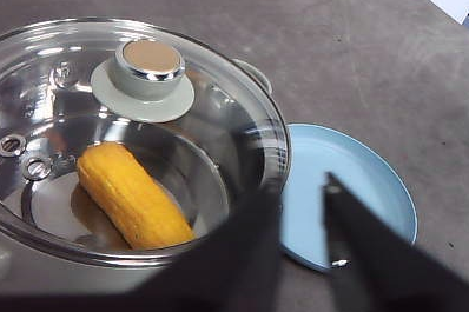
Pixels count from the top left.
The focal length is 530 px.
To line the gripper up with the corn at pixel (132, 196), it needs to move 12.7cm left.
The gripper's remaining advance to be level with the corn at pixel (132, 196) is 22.8cm.
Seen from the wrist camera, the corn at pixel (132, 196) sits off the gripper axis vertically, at 14.7cm down.
